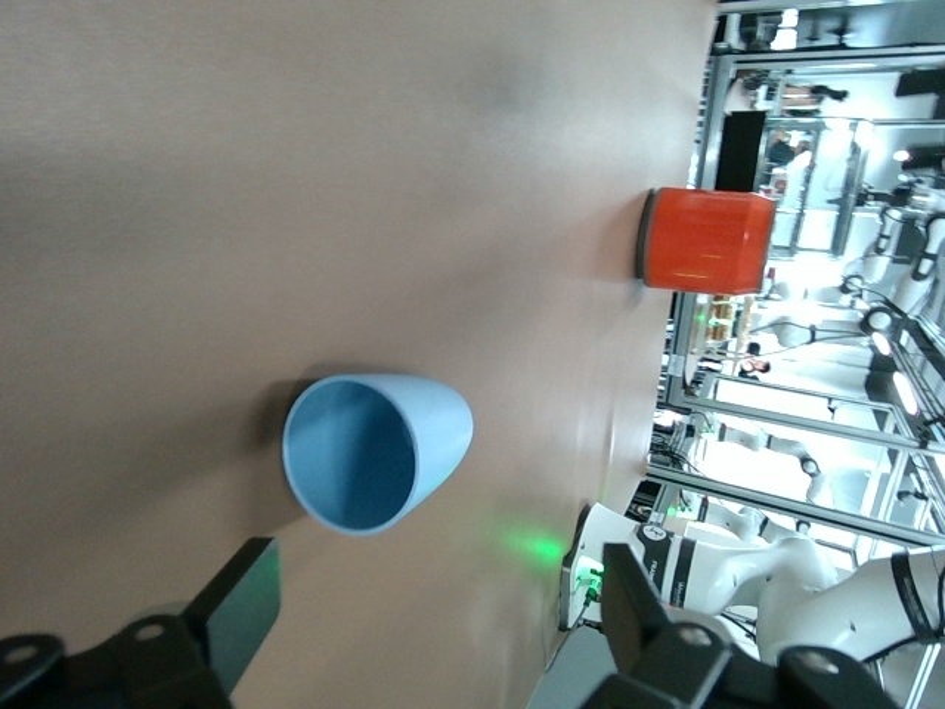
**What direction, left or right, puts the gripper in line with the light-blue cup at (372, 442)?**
left

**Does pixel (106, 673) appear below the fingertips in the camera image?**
yes

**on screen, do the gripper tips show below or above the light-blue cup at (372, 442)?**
below

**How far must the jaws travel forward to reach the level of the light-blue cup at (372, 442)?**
19.3 centimeters

